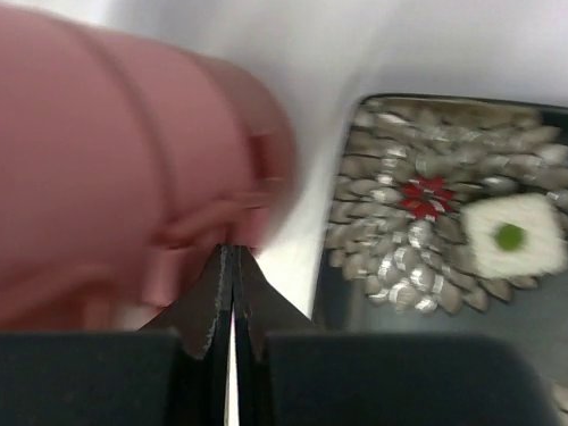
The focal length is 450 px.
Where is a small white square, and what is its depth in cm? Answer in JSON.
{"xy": [542, 253], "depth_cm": 21.2}
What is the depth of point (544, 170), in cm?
22.3
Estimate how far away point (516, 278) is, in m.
0.239
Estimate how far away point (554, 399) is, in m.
0.239
